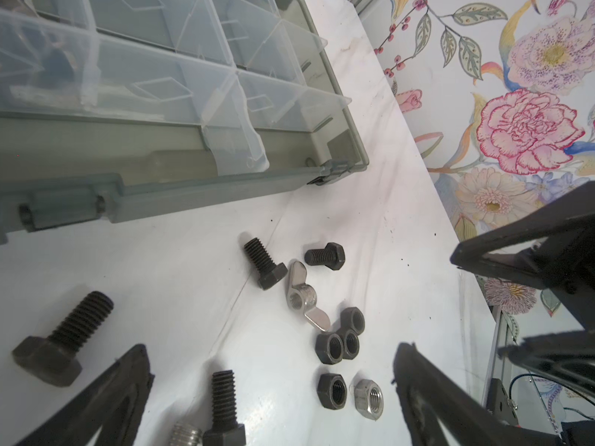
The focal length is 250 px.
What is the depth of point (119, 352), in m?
0.12
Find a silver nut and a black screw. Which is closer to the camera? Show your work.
Silver nut: pixel (366, 392), depth ≈ 20.7 cm
Black screw: pixel (272, 271), depth ≈ 17.4 cm
Depths: 17.4 < 20.7
Closer: black screw
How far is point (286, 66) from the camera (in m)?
0.21
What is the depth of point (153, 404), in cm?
12.7
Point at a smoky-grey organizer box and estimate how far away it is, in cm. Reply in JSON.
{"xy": [121, 110], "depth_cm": 15.1}
